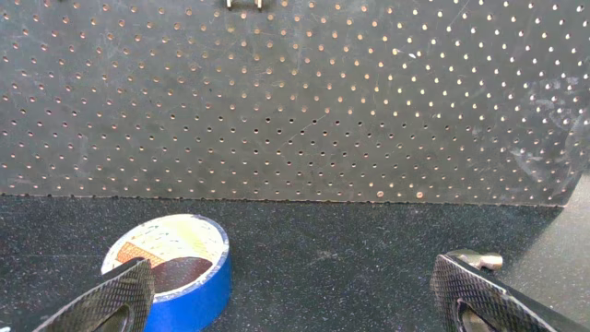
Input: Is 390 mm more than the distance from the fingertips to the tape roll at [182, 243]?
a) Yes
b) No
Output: a
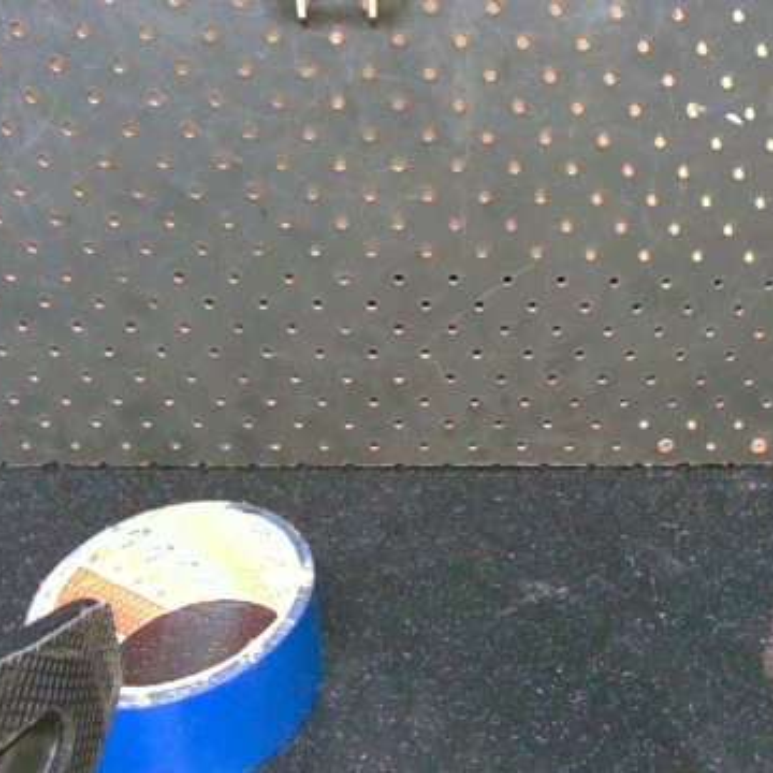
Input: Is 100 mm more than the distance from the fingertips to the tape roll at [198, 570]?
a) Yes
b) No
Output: b
